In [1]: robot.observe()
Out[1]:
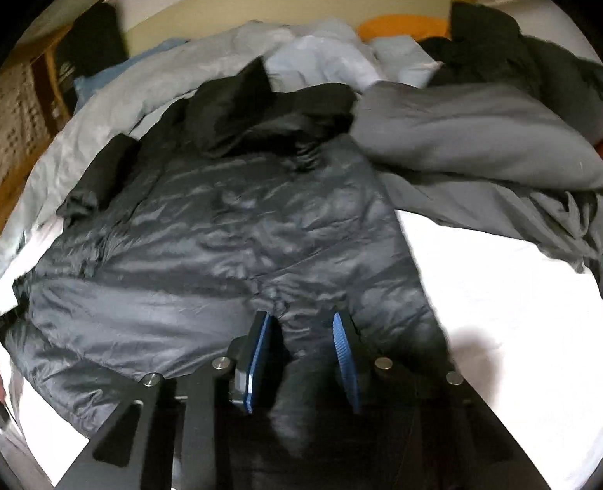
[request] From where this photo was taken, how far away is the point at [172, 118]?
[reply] Approximately 38.4 cm.
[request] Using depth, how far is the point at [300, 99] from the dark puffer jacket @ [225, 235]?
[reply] Just about 24.1 cm.
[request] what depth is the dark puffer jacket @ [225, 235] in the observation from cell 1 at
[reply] That's 17.5 cm.
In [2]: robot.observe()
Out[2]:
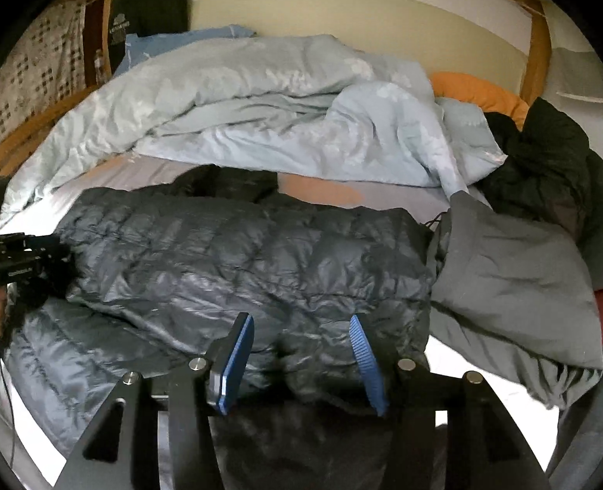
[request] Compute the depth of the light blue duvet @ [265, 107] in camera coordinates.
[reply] It's 50.0 cm away.
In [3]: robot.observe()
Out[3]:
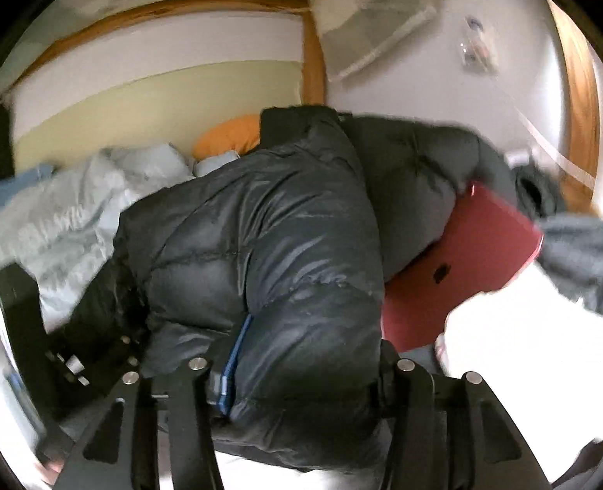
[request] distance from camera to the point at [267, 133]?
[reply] About 42.3 cm.
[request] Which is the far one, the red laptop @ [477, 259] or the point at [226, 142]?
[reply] The point at [226, 142] is further away.
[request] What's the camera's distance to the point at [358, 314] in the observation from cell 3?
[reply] 8.7 cm from the camera.
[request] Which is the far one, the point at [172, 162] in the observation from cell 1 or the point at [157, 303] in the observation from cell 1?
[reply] The point at [172, 162] in the observation from cell 1 is the farther one.
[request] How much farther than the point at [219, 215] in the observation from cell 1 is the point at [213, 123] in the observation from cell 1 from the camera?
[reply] 9.1 cm farther.
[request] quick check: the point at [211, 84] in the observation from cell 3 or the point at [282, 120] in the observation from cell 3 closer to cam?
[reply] Going with the point at [282, 120] in the observation from cell 3.
